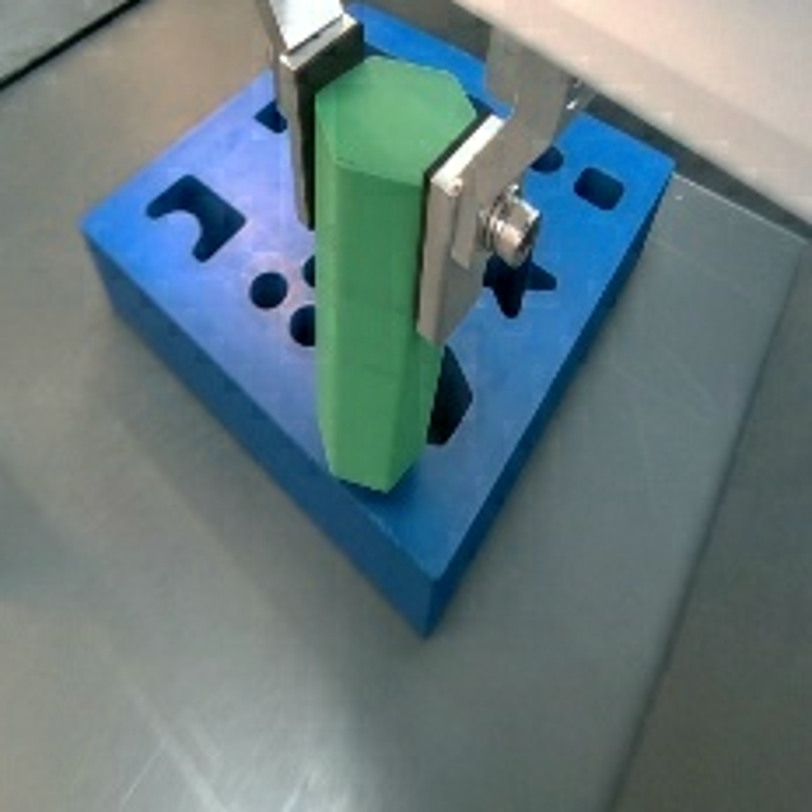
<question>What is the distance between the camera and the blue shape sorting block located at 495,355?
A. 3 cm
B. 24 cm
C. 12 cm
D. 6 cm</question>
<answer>B. 24 cm</answer>
